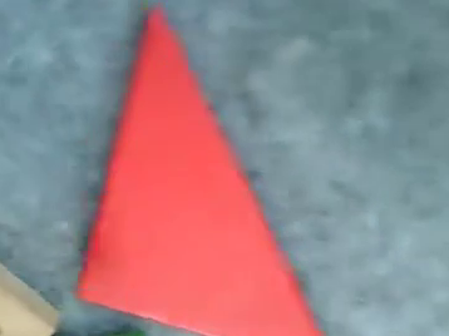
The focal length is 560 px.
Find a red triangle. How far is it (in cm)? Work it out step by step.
Pixel: (184, 256)
Edge pixels: (84, 268), (248, 187)
Apparent size = √((248 − 84)² + (268 − 187)²) = 183 px
Actual size ≈ 4.4 cm
Depth = focal length × actual size / apparent size = 560 × 4.4 / 183 = 13.5 cm
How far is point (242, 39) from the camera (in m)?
0.119
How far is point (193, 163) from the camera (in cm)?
12.4
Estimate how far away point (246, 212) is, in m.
0.128
